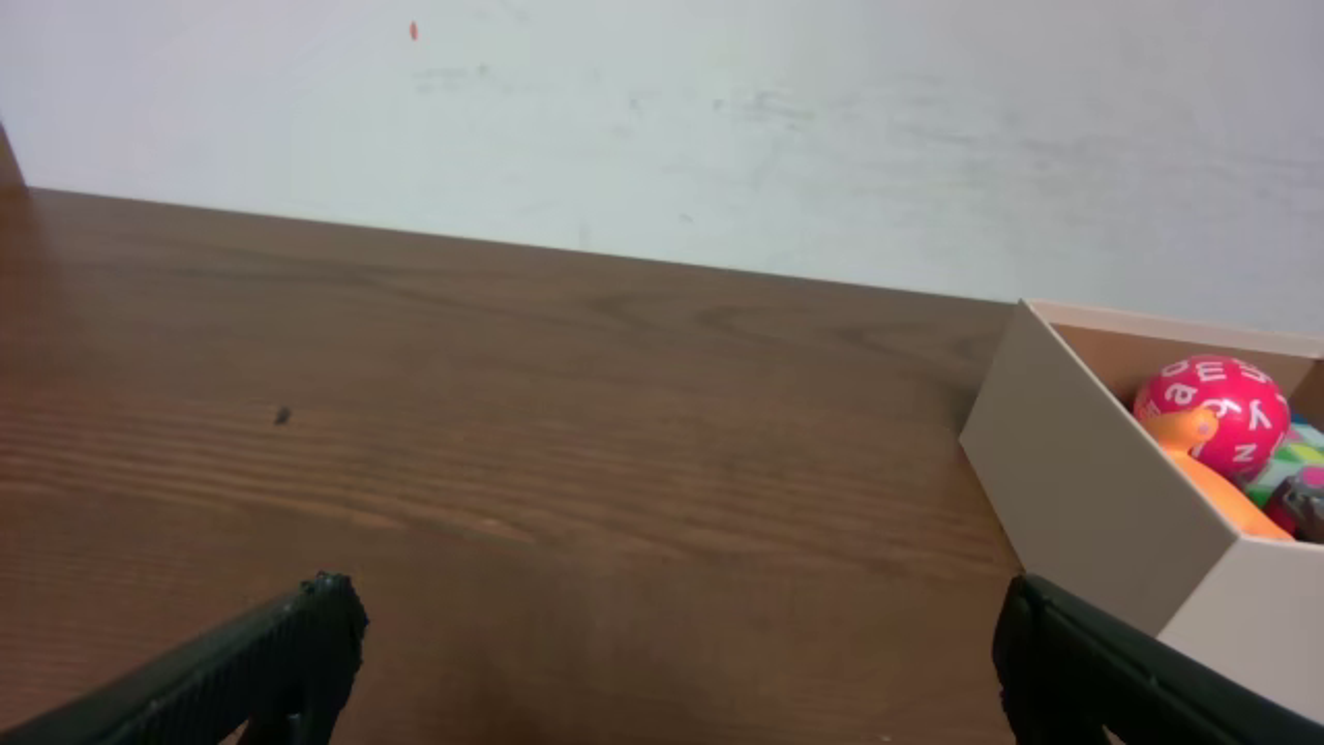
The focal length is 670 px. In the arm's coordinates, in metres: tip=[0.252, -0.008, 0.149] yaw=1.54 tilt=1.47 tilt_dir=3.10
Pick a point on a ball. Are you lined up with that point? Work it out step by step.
Ball: pixel (1215, 381)
Where the gripper would land if lowered vertically: below the image
Gap right in the image ≈ 0.282 m
Gap up in the image ≈ 0.215 m
Image right, in the arm's axes = (cos(yaw), sin(yaw)) = (cos(1.54), sin(1.54)) = (0.031, 1.000)
Image up, in the arm's axes = (-sin(yaw), cos(yaw)) = (-1.000, 0.031)
Move = gap right × image right + gap up × image up = 0.282 × (0.031, 1.000) + 0.215 × (-1.000, 0.031) = (-0.206, 0.289) m
New position = tip + move = (0.252, -0.008) + (-0.206, 0.289) = (0.046, 0.281) m
Length of the move = √((-0.206)² + 0.289²) = 0.355 m
Lined up (within 0.02 m)? 0.355 ≥ 0.02, so no
